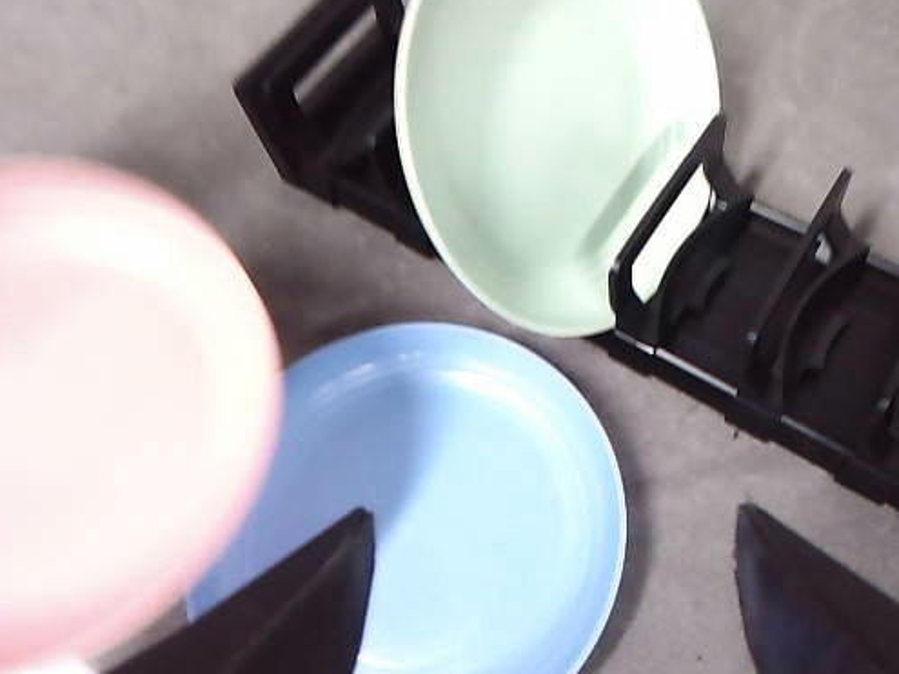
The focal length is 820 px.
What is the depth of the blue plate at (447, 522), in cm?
39.3
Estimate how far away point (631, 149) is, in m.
0.437
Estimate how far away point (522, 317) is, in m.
0.370
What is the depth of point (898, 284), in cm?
42.4
